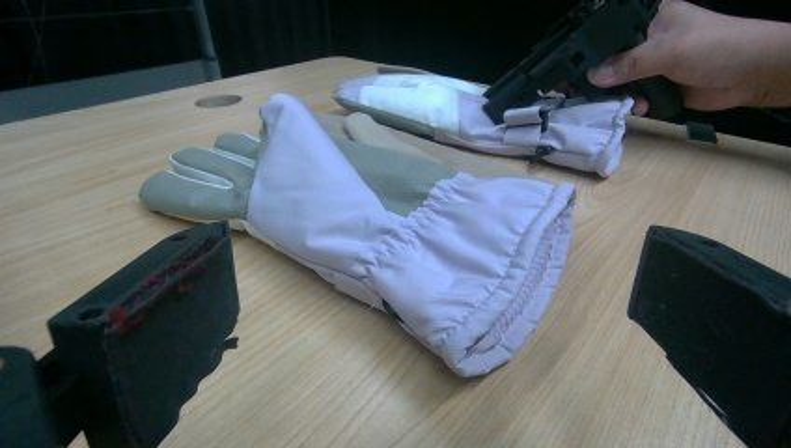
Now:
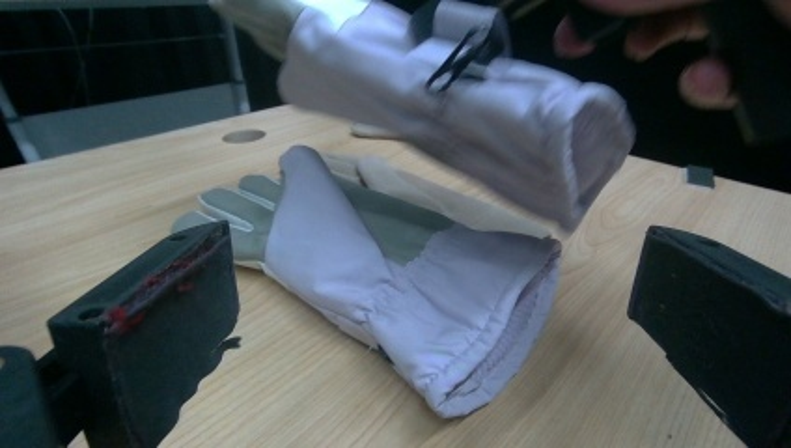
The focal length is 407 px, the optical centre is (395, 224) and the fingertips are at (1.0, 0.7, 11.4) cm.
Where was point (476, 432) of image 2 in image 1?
[498, 392]
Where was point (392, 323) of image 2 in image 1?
[398, 275]
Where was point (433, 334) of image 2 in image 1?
[447, 285]
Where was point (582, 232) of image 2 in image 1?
[589, 186]
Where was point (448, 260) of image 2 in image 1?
[456, 207]
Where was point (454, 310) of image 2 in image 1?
[468, 259]
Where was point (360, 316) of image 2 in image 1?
[361, 270]
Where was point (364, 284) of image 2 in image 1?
[363, 236]
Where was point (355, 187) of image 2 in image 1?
[345, 141]
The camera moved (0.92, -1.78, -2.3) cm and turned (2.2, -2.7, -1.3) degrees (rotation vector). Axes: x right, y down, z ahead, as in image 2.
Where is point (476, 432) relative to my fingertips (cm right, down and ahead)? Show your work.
Match in image 1: (498, 392)
Lens distortion: small
Without the rotation = (498, 392) rotated by (-2.2, 2.7, 1.3) degrees = (516, 416)
Shift in x = 516 − 476 = 40 px
Pixels from centre = 516 − 395 = 121 px
Depth = (focal length × move right − pixels from centre × move ahead) ÷ shift = (407 × 0.92 − 121 × (-2.3)) ÷ 40 = (374.44 − (-278.3)) ÷ 40 = 652.74 ÷ 40 = 16.3 cm
Right of the camera = (x − centre x) × depth ÷ focal length = (476 − 395) × 16.3 ÷ 407 = 3.2 cm
Down from the camera = (y − centre y) × depth ÷ focal length = (432 − 224) × 16.3 ÷ 407 = 8.3 cm
From the fingertips = (right, down, depth) − fingertips = (3.2, 8.3, 16.3) − (1.0, 0.7, 11.4) = (2.2, 7.6, 4.9) cm
Would the fingertips close on that exact spot? no
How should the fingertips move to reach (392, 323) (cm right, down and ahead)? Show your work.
Match in image 1: (398, 275)
Lens distortion: small
Without the rotation = (398, 275) rotated by (-2.2, 2.7, 1.3) degrees = (416, 291)
Shift in y = 291 − 323 = -32 px
Pixels from centre = 291 − 224 = 67 px
Depth = (focal length × move down − pixels from centre × move ahead) ÷ shift = (407 × (-1.78) − 67 × (-2.3)) ÷ (-32) = (-724.46 − (-154.1)) ÷ (-32) = -570.36 ÷ (-32) = 17.8 cm
Right of the camera = (x − centre x) × depth ÷ focal length = (392 − 395) × 17.8 ÷ 407 = -0.1 cm
Down from the camera = (y − centre y) × depth ÷ focal length = (323 − 224) × 17.8 ÷ 407 = 4.3 cm
From the fingertips = (right, down, depth) − fingertips = (-0.1, 4.3, 17.8) − (1.0, 0.7, 11.4) = (-1.1, 3.6, 6.4) cm
Would the fingertips close on that exact spot? no
